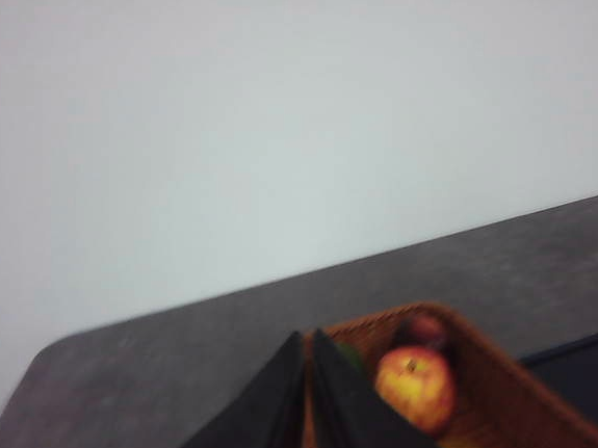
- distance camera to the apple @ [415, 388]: 15.0 inches.
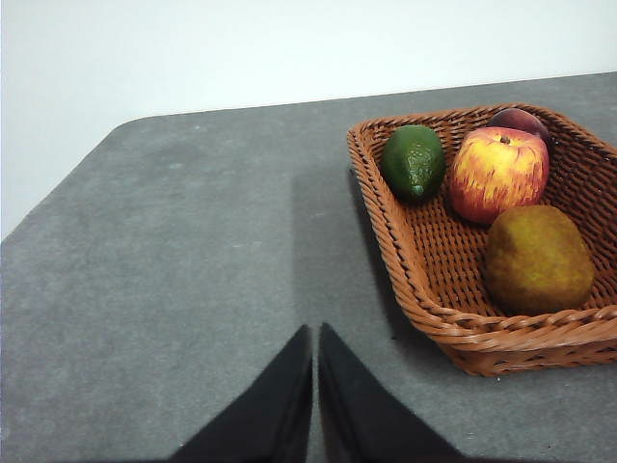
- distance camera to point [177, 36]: 25.2 inches.
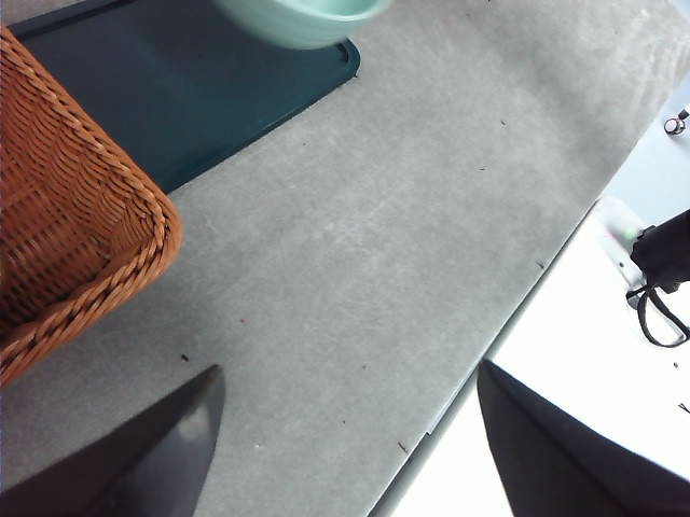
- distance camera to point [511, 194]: 18.8 inches.
